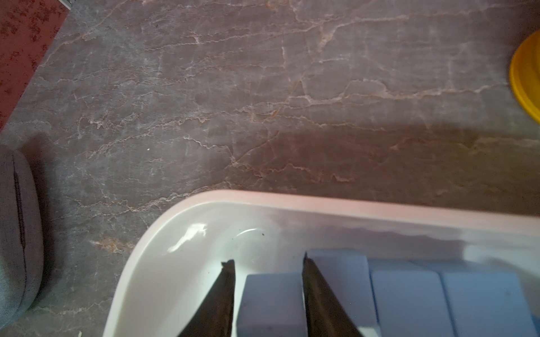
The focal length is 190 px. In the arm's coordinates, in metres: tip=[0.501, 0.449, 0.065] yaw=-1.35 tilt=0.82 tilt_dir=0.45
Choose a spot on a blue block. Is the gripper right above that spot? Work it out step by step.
Blue block: at (271, 301)
Where the gripper would land: (267, 273)
Error right in the picture ≈ 0.005 m
Error up in the picture ≈ -0.008 m
Picture right, in the arm's axes = (cos(yaw), sin(yaw)) = (cos(-1.35), sin(-1.35)) = (0.219, -0.976)
Picture up, in the arm's axes = (-sin(yaw), cos(yaw)) = (0.976, 0.219)
Move = error right × picture right + error up × picture up = 0.005 × (0.219, -0.976) + (-0.008) × (0.976, 0.219) = (-0.007, -0.007) m
Target = tip + move = (0.501, 0.449) + (-0.007, -0.007) = (0.494, 0.442) m
Length of the move = √((-0.007)² + (-0.007)²) = 0.010 m
Lined up (within 0.02 m)? 0.010 < 0.02, so yes
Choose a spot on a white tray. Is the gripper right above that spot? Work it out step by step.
White tray: at (263, 201)
Where the gripper would land: (267, 273)
Error right in the picture ≈ 0.004 m
Error up in the picture ≈ 0.029 m
Picture right, in the arm's axes = (cos(yaw), sin(yaw)) = (cos(-1.35), sin(-1.35)) = (0.219, -0.976)
Picture up, in the arm's axes = (-sin(yaw), cos(yaw)) = (0.976, 0.219)
Move = error right × picture right + error up × picture up = 0.004 × (0.219, -0.976) + 0.029 × (0.976, 0.219) = (0.029, 0.002) m
Target = tip + move = (0.501, 0.449) + (0.029, 0.002) = (0.530, 0.451) m
Length of the move = √(0.029² + 0.002²) = 0.029 m
Lined up (within 0.02 m)? 0.029 ≥ 0.02, so no
